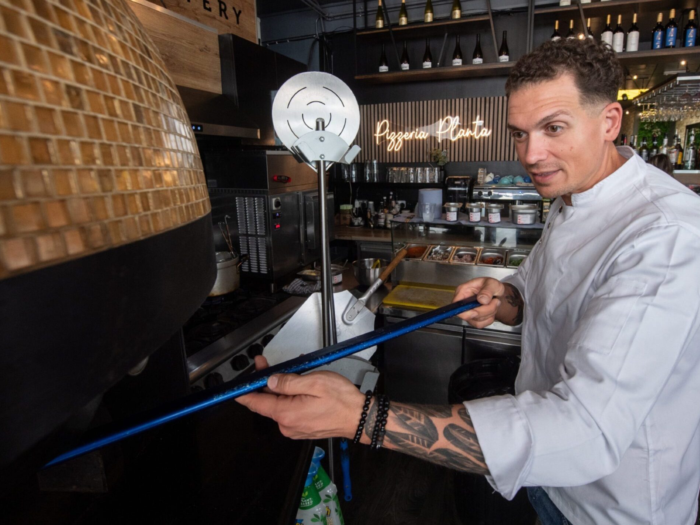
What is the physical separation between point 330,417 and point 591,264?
0.90m

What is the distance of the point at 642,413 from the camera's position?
881 millimetres

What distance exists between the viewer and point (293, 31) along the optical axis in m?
6.69

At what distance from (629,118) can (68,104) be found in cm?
940

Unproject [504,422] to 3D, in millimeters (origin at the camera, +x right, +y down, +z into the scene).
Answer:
(298, 308, 857)

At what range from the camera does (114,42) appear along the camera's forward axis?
264mm

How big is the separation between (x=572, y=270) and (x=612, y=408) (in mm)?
594

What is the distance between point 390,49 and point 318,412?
6179 millimetres

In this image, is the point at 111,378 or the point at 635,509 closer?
the point at 111,378

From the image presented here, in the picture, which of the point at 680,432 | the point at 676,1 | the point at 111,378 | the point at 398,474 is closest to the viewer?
the point at 111,378

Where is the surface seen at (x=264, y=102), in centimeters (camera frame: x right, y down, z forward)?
(-74, -138, 382)

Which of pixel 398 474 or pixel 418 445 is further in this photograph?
pixel 398 474

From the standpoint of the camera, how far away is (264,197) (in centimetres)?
325

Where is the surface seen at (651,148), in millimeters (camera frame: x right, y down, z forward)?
(4298, -1632, 6337)

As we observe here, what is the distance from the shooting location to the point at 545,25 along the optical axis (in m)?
5.27

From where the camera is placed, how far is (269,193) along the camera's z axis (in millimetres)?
3257

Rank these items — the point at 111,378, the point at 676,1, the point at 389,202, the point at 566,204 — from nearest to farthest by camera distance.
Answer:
1. the point at 111,378
2. the point at 566,204
3. the point at 676,1
4. the point at 389,202

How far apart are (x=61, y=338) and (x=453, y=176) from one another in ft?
20.3

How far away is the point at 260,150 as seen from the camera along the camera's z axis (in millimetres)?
3362

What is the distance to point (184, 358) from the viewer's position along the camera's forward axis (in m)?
0.84

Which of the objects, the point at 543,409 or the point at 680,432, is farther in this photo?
the point at 680,432

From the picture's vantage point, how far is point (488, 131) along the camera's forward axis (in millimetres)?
5956

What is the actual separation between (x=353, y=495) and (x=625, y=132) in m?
7.79
